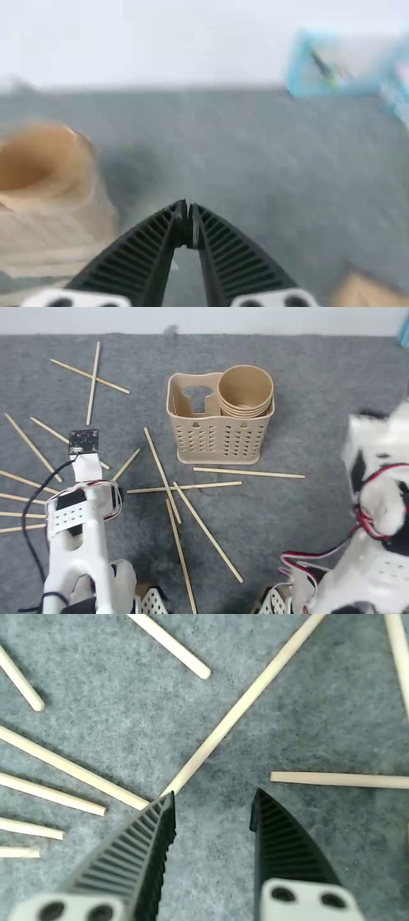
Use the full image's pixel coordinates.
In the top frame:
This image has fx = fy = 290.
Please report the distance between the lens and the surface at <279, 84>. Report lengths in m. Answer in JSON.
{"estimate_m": 0.552}
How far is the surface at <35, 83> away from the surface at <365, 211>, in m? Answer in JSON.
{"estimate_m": 0.581}
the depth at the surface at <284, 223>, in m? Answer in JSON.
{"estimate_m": 0.407}
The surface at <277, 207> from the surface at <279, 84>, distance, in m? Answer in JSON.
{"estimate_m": 0.250}
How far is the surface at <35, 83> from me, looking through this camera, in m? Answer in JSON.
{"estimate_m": 0.506}
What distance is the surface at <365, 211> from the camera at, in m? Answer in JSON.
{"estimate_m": 0.429}
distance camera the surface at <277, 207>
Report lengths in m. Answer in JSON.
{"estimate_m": 0.419}
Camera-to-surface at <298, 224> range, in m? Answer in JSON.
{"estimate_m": 0.409}
